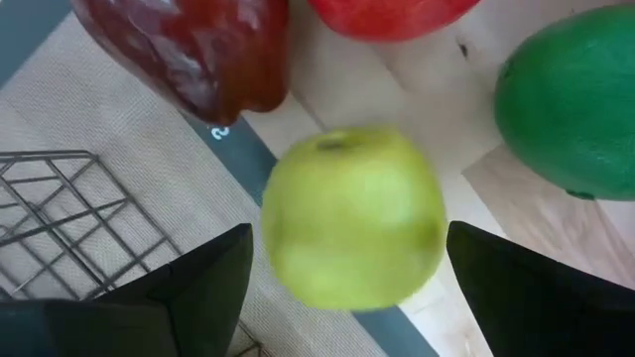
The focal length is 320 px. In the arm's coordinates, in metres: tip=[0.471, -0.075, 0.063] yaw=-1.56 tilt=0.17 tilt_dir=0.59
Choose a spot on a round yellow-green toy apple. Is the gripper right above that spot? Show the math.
Round yellow-green toy apple: pixel (353, 218)
Where the gripper would land: (349, 237)
Offset right in the image ≈ 0.001 m
Offset up in the image ≈ 0.007 m
Image right, in the arm's axes = (cos(yaw), sin(yaw)) = (cos(-1.56), sin(-1.56)) = (0.011, -1.000)
Image up, in the arm's axes = (-sin(yaw), cos(yaw)) = (1.000, 0.011)
Move = offset right * image right + offset up * image up = 0.001 * (0.011, -1.000) + 0.007 * (1.000, 0.011) = (0.007, -0.001) m
Goal = tip + move = (0.471, -0.075) + (0.007, -0.001) = (0.478, -0.076) m
Length of the move = sqrt(0.007^2 + (-0.001)^2) = 0.007 m
Lined up (within 0.02 m)? 0.007 < 0.02, so yes
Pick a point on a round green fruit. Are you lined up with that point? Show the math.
Round green fruit: pixel (574, 99)
Where the gripper would land: (349, 237)
Offset right in the image ≈ 0.075 m
Offset up in the image ≈ 0.046 m
Image right, in the arm's axes = (cos(yaw), sin(yaw)) = (cos(-1.56), sin(-1.56)) = (0.011, -1.000)
Image up, in the arm's axes = (-sin(yaw), cos(yaw)) = (1.000, 0.011)
Move = offset right * image right + offset up * image up = 0.075 * (0.011, -1.000) + 0.046 * (1.000, 0.011) = (0.047, -0.074) m
Goal = tip + move = (0.471, -0.075) + (0.047, -0.074) = (0.518, -0.149) m
Length of the move = sqrt(0.047^2 + (-0.074)^2) = 0.088 m
Lined up (within 0.02 m)? 0.088 >= 0.02, so no
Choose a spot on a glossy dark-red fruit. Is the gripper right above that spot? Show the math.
Glossy dark-red fruit: pixel (198, 50)
Where the gripper would land: (349, 237)
Offset right in the image ≈ -0.050 m
Offset up in the image ≈ 0.063 m
Image right, in the arm's axes = (cos(yaw), sin(yaw)) = (cos(-1.56), sin(-1.56)) = (0.011, -1.000)
Image up, in the arm's axes = (-sin(yaw), cos(yaw)) = (1.000, 0.011)
Move = offset right * image right + offset up * image up = -0.050 * (0.011, -1.000) + 0.063 * (1.000, 0.011) = (0.062, 0.051) m
Goal = tip + move = (0.471, -0.075) + (0.062, 0.051) = (0.533, -0.024) m
Length of the move = sqrt(0.062^2 + 0.051^2) = 0.080 m
Lined up (within 0.02 m)? 0.080 >= 0.02, so no
